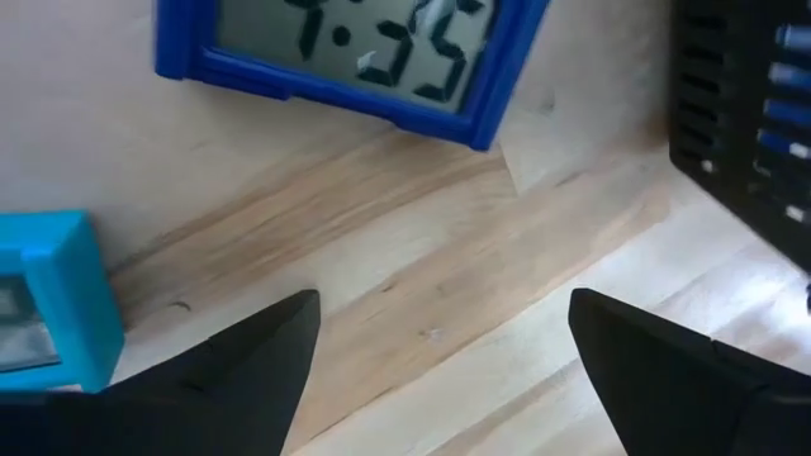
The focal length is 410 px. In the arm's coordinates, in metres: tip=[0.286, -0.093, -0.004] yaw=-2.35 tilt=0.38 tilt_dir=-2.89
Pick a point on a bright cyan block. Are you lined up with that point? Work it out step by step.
Bright cyan block: at (46, 298)
Where the gripper would land: (431, 278)
Gap right in the image ≈ -0.080 m
Gap up in the image ≈ 0.025 m (measured parallel to the ground, though from here the point appears below the landing spot)
Image right, in the arm's axes = (cos(yaw), sin(yaw)) = (cos(-2.35), sin(-2.35)) = (-0.703, -0.711)
Image up, in the arm's axes = (-sin(yaw), cos(yaw)) = (0.711, -0.703)
Move = gap right × image right + gap up × image up = -0.080 × (-0.703, -0.711) + 0.025 × (0.711, -0.703) = (0.074, 0.039) m
Goal = tip + move = (0.286, -0.093) + (0.074, 0.039) = (0.360, -0.054) m
Distance to move = √(0.074² + 0.039²) = 0.084 m
Lined up (within 0.02 m)? 0.084 ≥ 0.02, so no
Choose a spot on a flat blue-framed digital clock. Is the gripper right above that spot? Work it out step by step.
Flat blue-framed digital clock: at (355, 57)
Where the gripper would land: (431, 278)
Gap right in the image ≈ -0.021 m
Gap up in the image ≈ 0.062 m
Image right, in the arm's axes = (cos(yaw), sin(yaw)) = (cos(-2.35), sin(-2.35)) = (-0.703, -0.711)
Image up, in the arm's axes = (-sin(yaw), cos(yaw)) = (0.711, -0.703)
Move = gap right × image right + gap up × image up = -0.021 × (-0.703, -0.711) + 0.062 × (0.711, -0.703) = (0.059, -0.029) m
Goal = tip + move = (0.286, -0.093) + (0.059, -0.029) = (0.345, -0.122) m
Distance to move = √(0.059² + (-0.029)²) = 0.066 m
Lined up (within 0.02 m)? 0.066 ≥ 0.02, so no
